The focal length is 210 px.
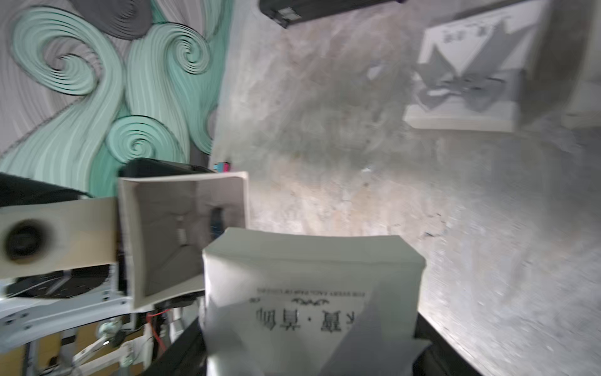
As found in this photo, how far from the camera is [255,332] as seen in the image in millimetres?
68

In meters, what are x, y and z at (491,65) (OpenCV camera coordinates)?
(0.131, -0.079, 0.148)

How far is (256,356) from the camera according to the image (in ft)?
0.23

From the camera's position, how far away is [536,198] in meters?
0.15

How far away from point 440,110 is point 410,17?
0.432 feet

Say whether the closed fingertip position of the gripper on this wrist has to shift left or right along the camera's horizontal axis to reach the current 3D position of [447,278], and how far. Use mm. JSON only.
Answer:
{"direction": "right", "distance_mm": 127}

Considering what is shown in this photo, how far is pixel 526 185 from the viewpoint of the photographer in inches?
6.26

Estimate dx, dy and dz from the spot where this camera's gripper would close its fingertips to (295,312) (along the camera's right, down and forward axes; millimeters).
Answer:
(-4, -14, -29)

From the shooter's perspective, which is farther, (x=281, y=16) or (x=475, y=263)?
(x=281, y=16)

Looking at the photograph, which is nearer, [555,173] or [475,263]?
[555,173]

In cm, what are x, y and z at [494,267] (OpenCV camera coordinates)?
(15.1, 6.1, 16.8)

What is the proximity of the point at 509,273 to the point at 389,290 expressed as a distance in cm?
16.6

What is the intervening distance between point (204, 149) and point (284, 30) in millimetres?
483

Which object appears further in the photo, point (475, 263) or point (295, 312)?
point (475, 263)

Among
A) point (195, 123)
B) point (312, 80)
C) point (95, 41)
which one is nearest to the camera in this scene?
point (312, 80)

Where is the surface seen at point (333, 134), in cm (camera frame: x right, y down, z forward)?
(4.0, -6.8, 30.0)

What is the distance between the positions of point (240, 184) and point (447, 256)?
0.624 feet

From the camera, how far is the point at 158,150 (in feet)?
2.19

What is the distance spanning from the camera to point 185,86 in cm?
66.3

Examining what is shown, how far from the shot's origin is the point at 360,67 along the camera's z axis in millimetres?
276

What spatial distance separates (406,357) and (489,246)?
0.15 meters

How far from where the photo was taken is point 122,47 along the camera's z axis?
56.0cm

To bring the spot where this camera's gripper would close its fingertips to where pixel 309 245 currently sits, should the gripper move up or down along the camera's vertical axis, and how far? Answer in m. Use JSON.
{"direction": "up", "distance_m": 0.031}

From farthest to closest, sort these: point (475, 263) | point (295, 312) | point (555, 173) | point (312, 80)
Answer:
point (312, 80), point (475, 263), point (555, 173), point (295, 312)

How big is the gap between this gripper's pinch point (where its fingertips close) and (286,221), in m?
0.27

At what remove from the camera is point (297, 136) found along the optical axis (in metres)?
0.36
